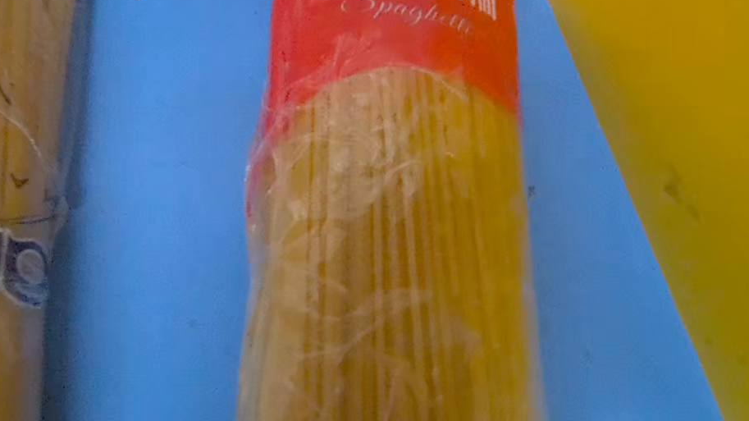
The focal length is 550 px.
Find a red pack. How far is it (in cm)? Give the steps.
Pixel: (390, 240)
Edge pixels: (248, 244), (527, 244)
Apparent size = 527 − 248 = 279 px
Actual size ≈ 7.1 cm
Distance = focal length × actual size / apparent size = 550 × 7.1 / 279 = 14.0 cm
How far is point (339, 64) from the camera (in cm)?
15.0
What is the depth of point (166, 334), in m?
0.151
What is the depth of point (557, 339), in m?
0.160
